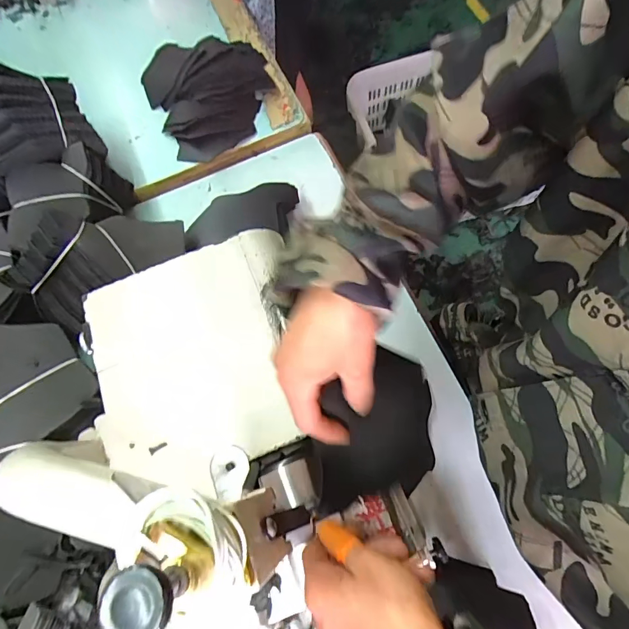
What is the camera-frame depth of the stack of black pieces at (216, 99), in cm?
68.9
